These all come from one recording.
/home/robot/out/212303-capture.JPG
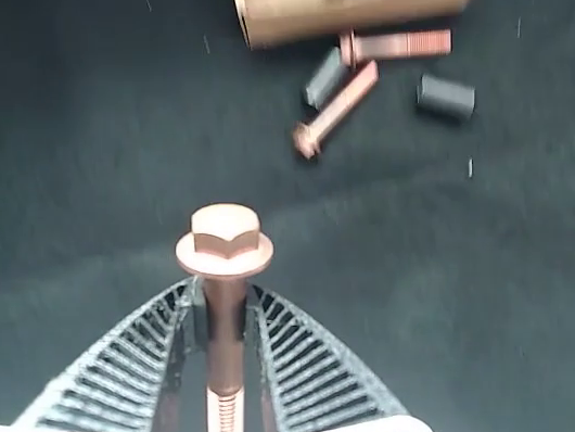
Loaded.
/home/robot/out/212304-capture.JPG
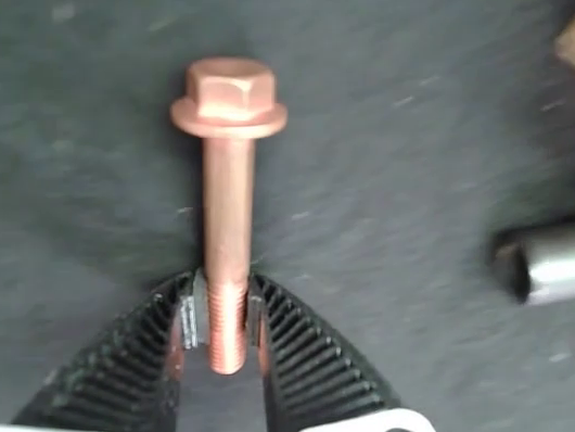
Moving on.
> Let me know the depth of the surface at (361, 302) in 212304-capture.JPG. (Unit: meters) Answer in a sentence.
The distance between the lens and the surface at (361, 302) in 212304-capture.JPG is 0.147 metres.
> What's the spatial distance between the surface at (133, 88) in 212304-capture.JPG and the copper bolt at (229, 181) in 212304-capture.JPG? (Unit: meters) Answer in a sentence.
The actual distance between the surface at (133, 88) in 212304-capture.JPG and the copper bolt at (229, 181) in 212304-capture.JPG is close to 0.030 metres.
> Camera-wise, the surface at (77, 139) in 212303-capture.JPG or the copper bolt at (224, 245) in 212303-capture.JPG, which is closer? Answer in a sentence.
Measured from the camera, the closer of the surface at (77, 139) in 212303-capture.JPG and the copper bolt at (224, 245) in 212303-capture.JPG is the copper bolt at (224, 245) in 212303-capture.JPG.
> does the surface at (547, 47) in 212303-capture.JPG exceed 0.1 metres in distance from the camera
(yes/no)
yes
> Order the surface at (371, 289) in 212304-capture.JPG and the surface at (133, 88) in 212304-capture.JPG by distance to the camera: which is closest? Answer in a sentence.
For the surface at (371, 289) in 212304-capture.JPG versus the surface at (133, 88) in 212304-capture.JPG, closer to the camera is the surface at (133, 88) in 212304-capture.JPG.
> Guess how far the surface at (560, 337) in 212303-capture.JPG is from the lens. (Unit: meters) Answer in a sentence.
Measured from the camera, the surface at (560, 337) in 212303-capture.JPG is 0.310 metres away.
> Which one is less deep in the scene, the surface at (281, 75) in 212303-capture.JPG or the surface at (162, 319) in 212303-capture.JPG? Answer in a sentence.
Between the surface at (162, 319) in 212303-capture.JPG and the surface at (281, 75) in 212303-capture.JPG, the nearer to the camera turns out to be the surface at (162, 319) in 212303-capture.JPG.
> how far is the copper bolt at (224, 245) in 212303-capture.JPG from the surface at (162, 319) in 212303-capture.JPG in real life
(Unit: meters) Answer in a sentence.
The surface at (162, 319) in 212303-capture.JPG and the copper bolt at (224, 245) in 212303-capture.JPG are 0.022 metres apart.
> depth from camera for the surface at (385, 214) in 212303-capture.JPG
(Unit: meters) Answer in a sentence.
From the lens, the surface at (385, 214) in 212303-capture.JPG is about 0.326 metres away.
